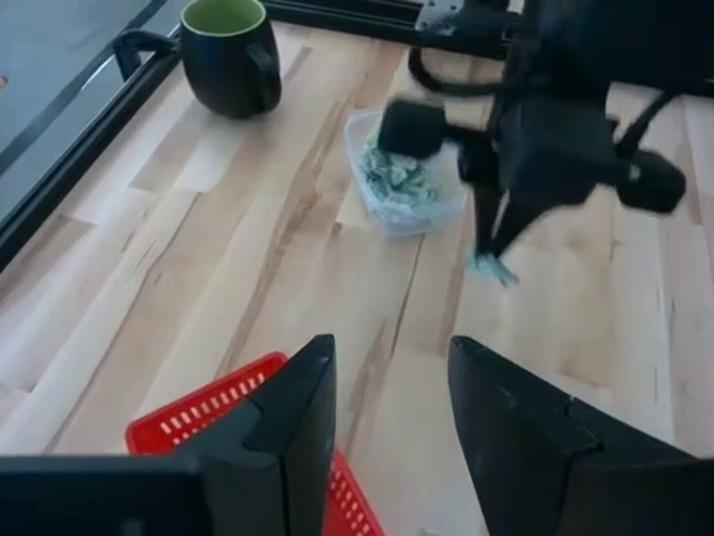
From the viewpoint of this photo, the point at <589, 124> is 247 mm away.
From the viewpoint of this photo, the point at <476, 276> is 440 mm away.
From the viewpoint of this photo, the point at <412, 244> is 458 mm away.
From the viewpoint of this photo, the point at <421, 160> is 299 mm away.
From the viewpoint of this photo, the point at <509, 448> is 75 mm away.
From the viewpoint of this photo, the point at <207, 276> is 433 mm away.
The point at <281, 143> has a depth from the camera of 533 mm.
